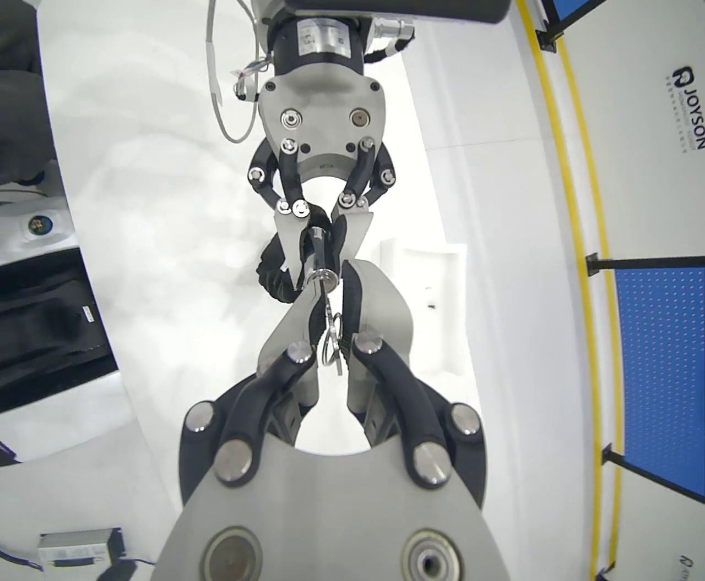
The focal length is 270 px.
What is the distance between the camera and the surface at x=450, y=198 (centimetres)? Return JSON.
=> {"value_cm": 125.9}
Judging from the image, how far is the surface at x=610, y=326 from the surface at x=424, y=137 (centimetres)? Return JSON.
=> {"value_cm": 193.1}
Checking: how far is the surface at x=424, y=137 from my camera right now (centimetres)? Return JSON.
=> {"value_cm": 119.6}
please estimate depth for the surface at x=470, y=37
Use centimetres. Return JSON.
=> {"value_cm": 128.3}
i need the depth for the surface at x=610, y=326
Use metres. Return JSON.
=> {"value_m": 1.730}
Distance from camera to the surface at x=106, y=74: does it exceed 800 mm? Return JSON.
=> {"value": false}
